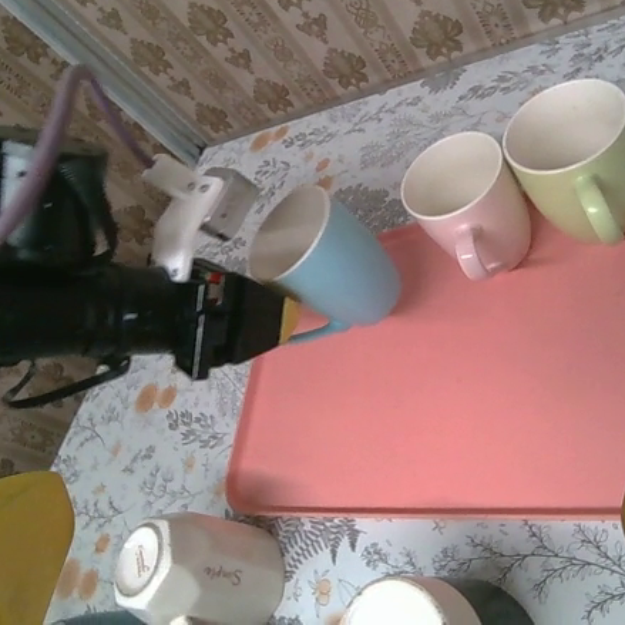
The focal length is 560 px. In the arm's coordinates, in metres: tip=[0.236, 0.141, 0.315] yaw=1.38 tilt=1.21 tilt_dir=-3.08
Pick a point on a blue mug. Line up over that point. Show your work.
Blue mug: pixel (315, 254)
Going straight down, the gripper lands: right of the image
Error right in the image ≈ -0.117 m
Error up in the image ≈ 0.226 m
Image right, in the arm's axes = (cos(yaw), sin(yaw)) = (cos(1.38), sin(1.38)) = (0.190, 0.982)
Image up, in the arm's axes = (-sin(yaw), cos(yaw)) = (-0.982, 0.190)
Move = error right × image right + error up × image up = -0.117 × (0.190, 0.982) + 0.226 × (-0.982, 0.190) = (-0.244, -0.072) m
Target = tip + move = (0.236, 0.141) + (-0.244, -0.072) = (-0.008, 0.069) m
Length of the move = √((-0.244)² + (-0.072)²) = 0.254 m
Lined up already (within 0.02 m)? 0.254 ≥ 0.02, so no
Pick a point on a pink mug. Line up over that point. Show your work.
Pink mug: pixel (460, 191)
Going straight down, the gripper lands: right of the image
Error right in the image ≈ -0.032 m
Error up in the image ≈ 0.309 m
Image right, in the arm's axes = (cos(yaw), sin(yaw)) = (cos(1.38), sin(1.38)) = (0.190, 0.982)
Image up, in the arm's axes = (-sin(yaw), cos(yaw)) = (-0.982, 0.190)
Move = error right × image right + error up × image up = -0.032 × (0.190, 0.982) + 0.309 × (-0.982, 0.190) = (-0.310, 0.027) m
Target = tip + move = (0.236, 0.141) + (-0.310, 0.027) = (-0.074, 0.168) m
Length of the move = √((-0.310)² + 0.027²) = 0.311 m
Lined up already (within 0.02 m)? 0.311 ≥ 0.02, so no
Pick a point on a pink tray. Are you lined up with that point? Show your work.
Pink tray: pixel (508, 396)
Going straight down, the gripper lands: right of the image
Error right in the image ≈ -0.051 m
Error up in the image ≈ 0.161 m
Image right, in the arm's axes = (cos(yaw), sin(yaw)) = (cos(1.38), sin(1.38)) = (0.190, 0.982)
Image up, in the arm's axes = (-sin(yaw), cos(yaw)) = (-0.982, 0.190)
Move = error right × image right + error up × image up = -0.051 × (0.190, 0.982) + 0.161 × (-0.982, 0.190) = (-0.168, -0.019) m
Target = tip + move = (0.236, 0.141) + (-0.168, -0.019) = (0.068, 0.122) m
Length of the move = √((-0.168)² + (-0.019)²) = 0.169 m
Lined up (within 0.02 m)? 0.169 ≥ 0.02, so no
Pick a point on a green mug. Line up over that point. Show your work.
Green mug: pixel (571, 144)
Going straight down, the gripper lands: right of the image
Error right in the image ≈ 0.056 m, ignoring height (the point only appears left of the landing spot because of the viewpoint)
Error up in the image ≈ 0.305 m
Image right, in the arm's axes = (cos(yaw), sin(yaw)) = (cos(1.38), sin(1.38)) = (0.190, 0.982)
Image up, in the arm's axes = (-sin(yaw), cos(yaw)) = (-0.982, 0.190)
Move = error right × image right + error up × image up = 0.056 × (0.190, 0.982) + 0.305 × (-0.982, 0.190) = (-0.289, 0.113) m
Target = tip + move = (0.236, 0.141) + (-0.289, 0.113) = (-0.053, 0.254) m
Length of the move = √((-0.289)² + 0.113²) = 0.310 m
Lined up already (within 0.02 m)? 0.310 ≥ 0.02, so no
